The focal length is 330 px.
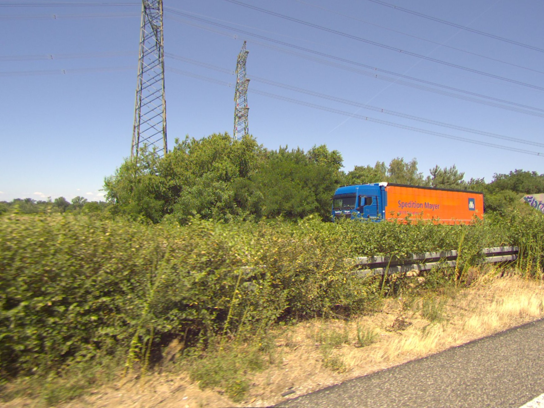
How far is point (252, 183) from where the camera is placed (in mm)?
30770

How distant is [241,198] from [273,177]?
449cm

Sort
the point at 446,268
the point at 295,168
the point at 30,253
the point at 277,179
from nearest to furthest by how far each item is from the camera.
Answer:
the point at 30,253 → the point at 446,268 → the point at 277,179 → the point at 295,168

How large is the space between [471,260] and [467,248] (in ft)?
0.77

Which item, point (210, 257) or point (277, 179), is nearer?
point (210, 257)

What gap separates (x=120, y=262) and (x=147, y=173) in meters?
26.1

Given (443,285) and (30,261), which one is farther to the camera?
(443,285)

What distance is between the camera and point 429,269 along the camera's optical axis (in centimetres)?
589

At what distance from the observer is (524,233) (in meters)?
7.83

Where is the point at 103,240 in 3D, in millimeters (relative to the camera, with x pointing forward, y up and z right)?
(3257, -350, -1680)

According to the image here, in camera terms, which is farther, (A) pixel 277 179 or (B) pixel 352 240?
(A) pixel 277 179

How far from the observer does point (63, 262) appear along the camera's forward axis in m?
2.85

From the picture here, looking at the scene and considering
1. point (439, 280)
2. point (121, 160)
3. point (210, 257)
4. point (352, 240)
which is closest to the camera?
point (210, 257)

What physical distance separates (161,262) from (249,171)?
115ft

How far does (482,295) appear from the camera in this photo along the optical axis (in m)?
5.84

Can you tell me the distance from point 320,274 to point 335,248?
16.9 inches

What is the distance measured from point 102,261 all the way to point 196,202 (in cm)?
2468

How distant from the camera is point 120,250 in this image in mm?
3119

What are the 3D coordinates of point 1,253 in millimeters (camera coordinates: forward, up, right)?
(2703, -397, -2275)

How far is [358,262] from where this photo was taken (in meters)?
4.89

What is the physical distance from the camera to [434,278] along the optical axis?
602 cm

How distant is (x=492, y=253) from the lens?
735cm

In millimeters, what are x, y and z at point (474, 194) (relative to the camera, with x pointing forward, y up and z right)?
(31046, 766, 18143)
